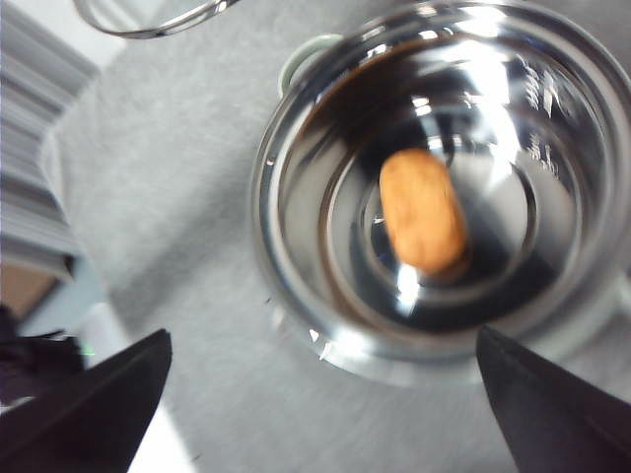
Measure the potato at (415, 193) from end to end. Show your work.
Actual span ≈ 9.3 cm
Opposite edges: (401, 151), (441, 273)
Span in pixels = √((441 − 401)² + (273 − 151)²) = 128 px
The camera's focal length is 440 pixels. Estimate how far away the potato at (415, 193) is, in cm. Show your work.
Depth = focal length × actual span ÷ span in pixels = 440 × 9.3 ÷ 128 = 32.0 cm
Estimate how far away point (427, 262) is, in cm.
29.6
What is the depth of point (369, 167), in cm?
37.6
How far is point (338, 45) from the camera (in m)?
0.31
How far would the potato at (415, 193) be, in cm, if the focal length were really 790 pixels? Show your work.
Depth = focal length × actual span ÷ span in pixels = 790 × 9.3 ÷ 128 = 57.4 cm
